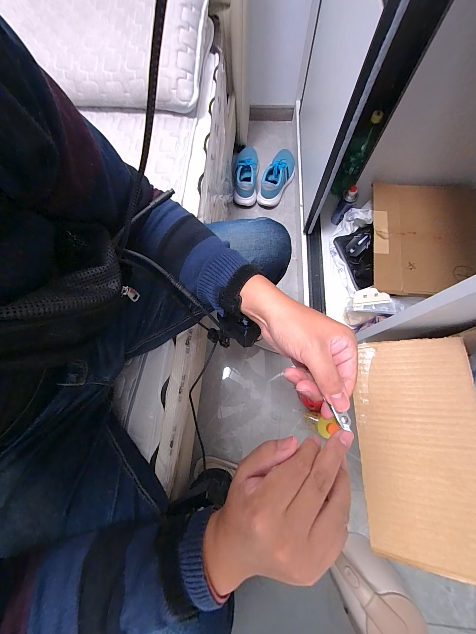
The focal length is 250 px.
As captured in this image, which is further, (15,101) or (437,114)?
(437,114)

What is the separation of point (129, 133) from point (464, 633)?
5.572 ft

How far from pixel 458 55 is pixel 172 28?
2.185ft

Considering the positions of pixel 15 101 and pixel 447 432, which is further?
pixel 447 432

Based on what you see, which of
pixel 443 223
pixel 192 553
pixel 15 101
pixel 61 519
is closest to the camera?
pixel 15 101

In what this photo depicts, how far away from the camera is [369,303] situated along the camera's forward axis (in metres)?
0.757

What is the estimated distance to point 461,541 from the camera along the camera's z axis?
256 mm

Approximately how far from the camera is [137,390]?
0.484 m

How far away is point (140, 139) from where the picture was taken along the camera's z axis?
0.654 meters

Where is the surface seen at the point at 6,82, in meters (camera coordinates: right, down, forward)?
(-0.153, -0.155, 0.165)

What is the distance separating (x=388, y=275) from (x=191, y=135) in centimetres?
71.1

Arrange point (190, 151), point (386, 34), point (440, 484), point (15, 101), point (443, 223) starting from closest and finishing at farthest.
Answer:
1. point (15, 101)
2. point (440, 484)
3. point (386, 34)
4. point (190, 151)
5. point (443, 223)

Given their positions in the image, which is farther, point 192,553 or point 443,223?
point 443,223

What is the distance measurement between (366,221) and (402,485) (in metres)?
0.832

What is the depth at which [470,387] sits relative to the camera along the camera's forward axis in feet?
0.934

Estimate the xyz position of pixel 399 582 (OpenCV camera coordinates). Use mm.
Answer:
(495, 812, 765)

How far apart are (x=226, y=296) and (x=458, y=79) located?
79.4cm

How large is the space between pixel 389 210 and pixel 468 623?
4.222 ft

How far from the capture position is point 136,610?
229mm

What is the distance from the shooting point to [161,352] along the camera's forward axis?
50.4cm

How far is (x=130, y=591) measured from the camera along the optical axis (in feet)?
0.765

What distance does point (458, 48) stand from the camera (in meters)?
0.527

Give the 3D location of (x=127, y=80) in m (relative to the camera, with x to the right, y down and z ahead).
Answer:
(-0.282, -0.605, 0.639)
